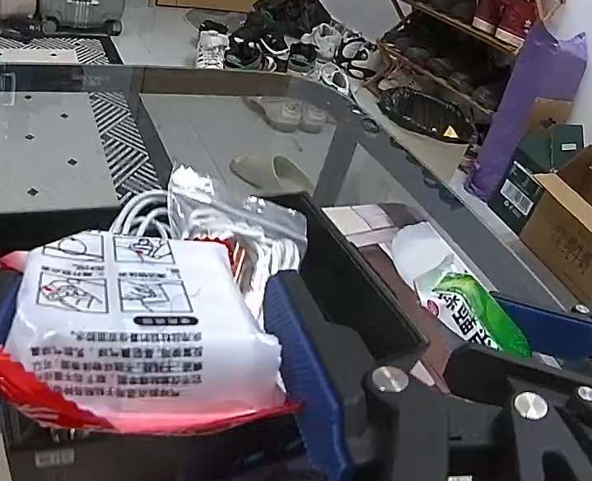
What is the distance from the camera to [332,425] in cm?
8.2

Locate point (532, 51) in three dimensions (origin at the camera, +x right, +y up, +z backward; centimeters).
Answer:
(74.8, 50.9, -134.0)

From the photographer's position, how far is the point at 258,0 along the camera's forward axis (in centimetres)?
232.3

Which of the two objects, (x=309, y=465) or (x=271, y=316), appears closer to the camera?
(x=271, y=316)

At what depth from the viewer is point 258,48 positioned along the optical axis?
73.25 inches

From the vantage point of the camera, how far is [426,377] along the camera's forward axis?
0.31 m

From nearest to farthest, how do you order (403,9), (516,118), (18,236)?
(18,236) < (516,118) < (403,9)

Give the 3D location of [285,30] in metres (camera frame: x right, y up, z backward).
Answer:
(-0.019, 0.926, -2.129)

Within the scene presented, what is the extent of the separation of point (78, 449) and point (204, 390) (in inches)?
3.10

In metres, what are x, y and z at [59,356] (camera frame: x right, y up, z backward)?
(-0.041, -0.022, -0.082)

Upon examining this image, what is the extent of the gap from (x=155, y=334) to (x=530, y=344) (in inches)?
6.51

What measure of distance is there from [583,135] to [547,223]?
0.35m

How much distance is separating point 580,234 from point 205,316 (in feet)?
4.56

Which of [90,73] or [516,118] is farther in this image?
[516,118]

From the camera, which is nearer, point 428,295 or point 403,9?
point 428,295

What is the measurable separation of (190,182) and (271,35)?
1.83 meters

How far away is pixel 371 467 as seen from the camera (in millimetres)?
75

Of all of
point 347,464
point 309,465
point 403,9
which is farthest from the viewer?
point 403,9

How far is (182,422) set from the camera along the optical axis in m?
0.09

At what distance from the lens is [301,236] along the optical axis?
26.5 centimetres

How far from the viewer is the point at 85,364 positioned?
0.275 ft

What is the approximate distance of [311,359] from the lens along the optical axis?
96mm

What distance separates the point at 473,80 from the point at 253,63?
2.579 feet
